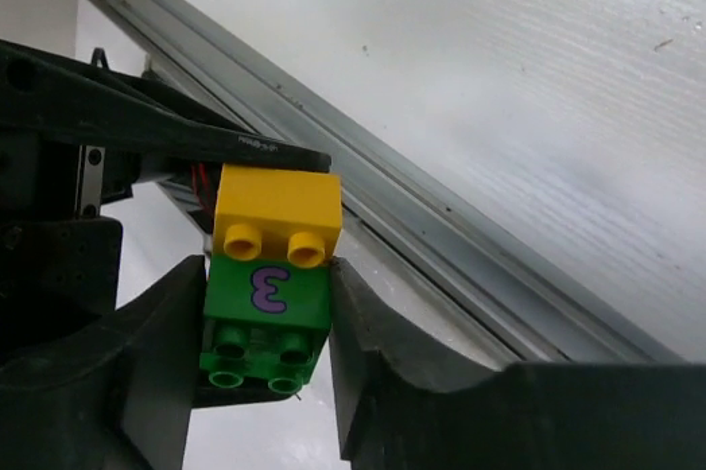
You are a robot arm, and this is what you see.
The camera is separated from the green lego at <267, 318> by 127 mm.
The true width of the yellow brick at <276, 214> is 31 mm.
